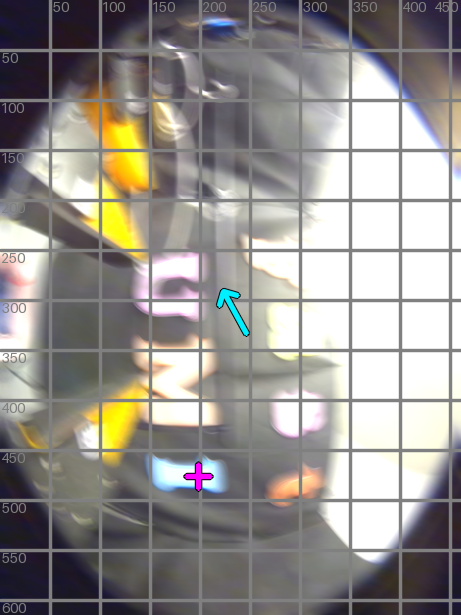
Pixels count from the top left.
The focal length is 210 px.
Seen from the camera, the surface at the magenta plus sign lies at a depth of fifty-seven centimetres.
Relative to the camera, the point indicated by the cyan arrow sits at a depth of thirty-seven centimetres.
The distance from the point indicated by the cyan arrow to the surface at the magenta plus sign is seventy-one centimetres.
